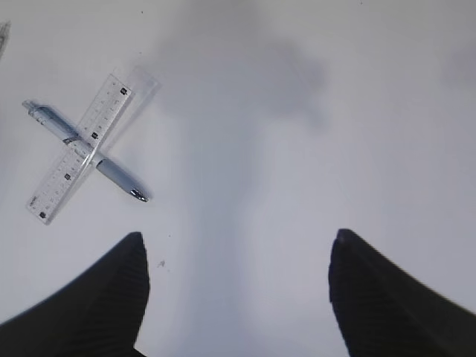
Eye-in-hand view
what is distance of the ruler at pixel (108,105) to the camera
No need to be exact. Reply in plain English.

The range from the camera to the ruler at pixel (108,105) is 32 centimeters.

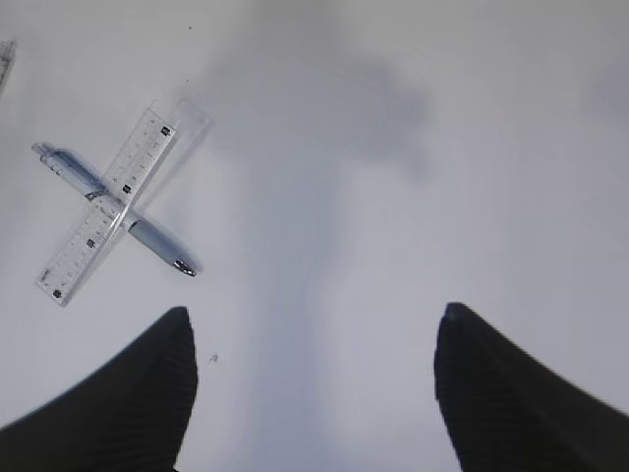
what is distance of the ruler at pixel (151,140) to the camera
No need to be exact. Reply in plain English.

The range from the camera to the ruler at pixel (151,140) is 32 centimeters.

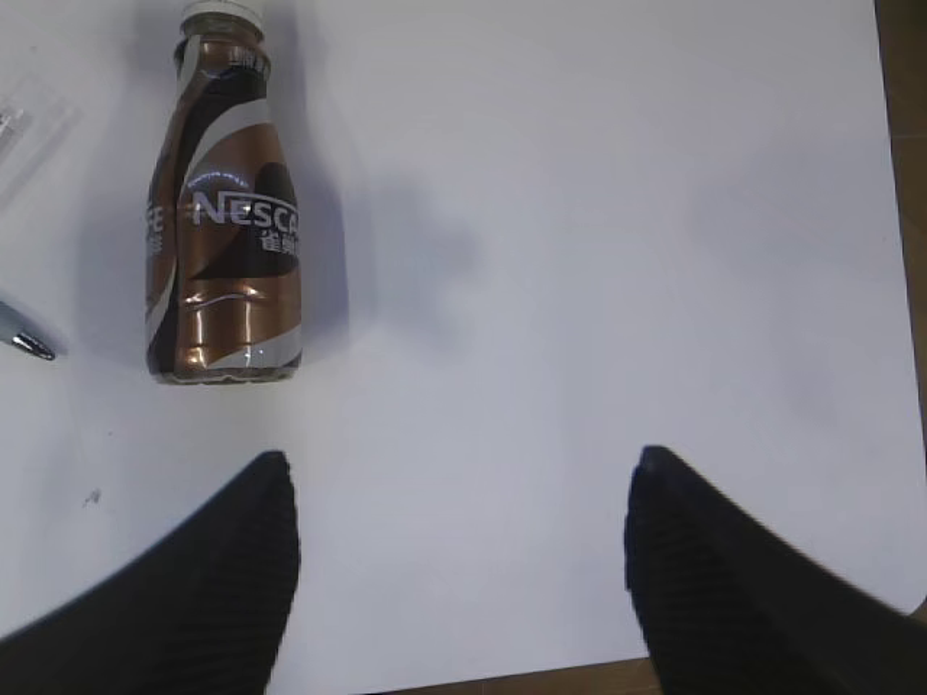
what is distance of the grey-barrelled pen at pixel (15,333) to the camera
No need to be exact. Reply in plain English.

The range from the camera to the grey-barrelled pen at pixel (15,333) is 30 centimeters.

